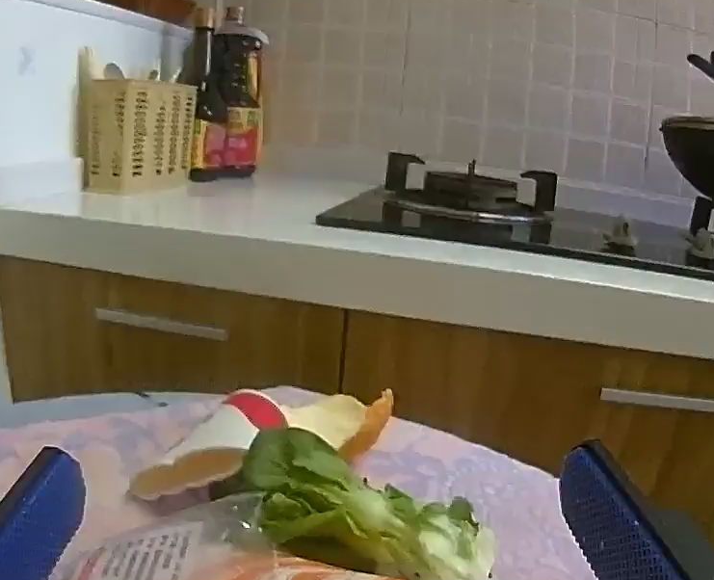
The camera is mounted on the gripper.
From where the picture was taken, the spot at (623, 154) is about 0.963m away.
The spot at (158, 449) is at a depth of 0.349m.
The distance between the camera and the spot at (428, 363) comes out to 0.510m.
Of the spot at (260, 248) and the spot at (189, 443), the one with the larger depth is the spot at (260, 248).
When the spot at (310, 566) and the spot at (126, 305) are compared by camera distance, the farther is the spot at (126, 305).
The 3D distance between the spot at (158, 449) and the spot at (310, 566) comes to 0.200m.
